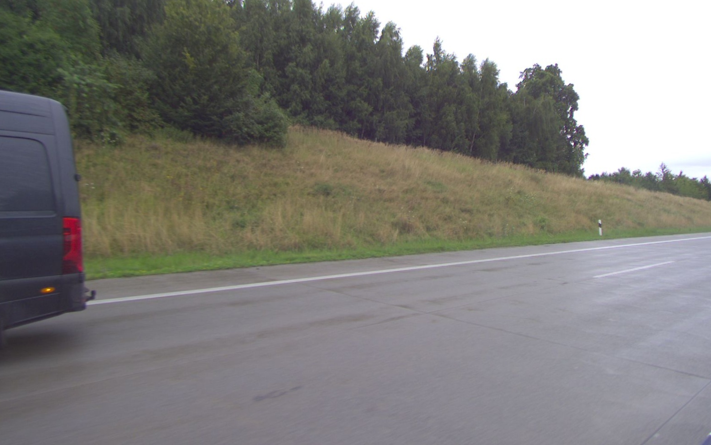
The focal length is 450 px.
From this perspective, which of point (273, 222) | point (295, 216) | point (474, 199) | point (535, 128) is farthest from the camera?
point (535, 128)

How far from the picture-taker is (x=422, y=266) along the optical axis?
40.9ft

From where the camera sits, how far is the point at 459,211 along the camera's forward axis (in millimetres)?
25586

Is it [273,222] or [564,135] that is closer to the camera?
[273,222]

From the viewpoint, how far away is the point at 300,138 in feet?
101

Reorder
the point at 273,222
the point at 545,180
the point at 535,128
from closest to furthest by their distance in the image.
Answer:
the point at 273,222 → the point at 545,180 → the point at 535,128

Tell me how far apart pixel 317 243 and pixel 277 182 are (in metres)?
5.73

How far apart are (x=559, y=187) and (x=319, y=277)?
3894 cm

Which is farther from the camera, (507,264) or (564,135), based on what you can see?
(564,135)

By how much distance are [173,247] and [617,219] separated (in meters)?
37.1

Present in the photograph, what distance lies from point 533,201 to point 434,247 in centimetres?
1987

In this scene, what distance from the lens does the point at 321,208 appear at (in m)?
20.2

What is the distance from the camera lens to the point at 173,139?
905 inches

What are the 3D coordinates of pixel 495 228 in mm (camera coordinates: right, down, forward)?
(7922, 316, 25519)

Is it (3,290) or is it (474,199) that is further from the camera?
(474,199)

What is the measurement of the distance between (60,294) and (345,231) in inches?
590

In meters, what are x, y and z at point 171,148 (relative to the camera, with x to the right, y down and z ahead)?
(-8.87, -3.42, 21.80)

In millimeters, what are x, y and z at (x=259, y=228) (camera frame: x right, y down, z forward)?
(-3579, 232, 16872)

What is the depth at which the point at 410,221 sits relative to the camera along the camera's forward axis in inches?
872

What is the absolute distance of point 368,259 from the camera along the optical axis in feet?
46.8

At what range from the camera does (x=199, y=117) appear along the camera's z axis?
24.7 m

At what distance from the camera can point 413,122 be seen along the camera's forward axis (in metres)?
48.7

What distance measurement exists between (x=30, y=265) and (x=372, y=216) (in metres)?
16.9
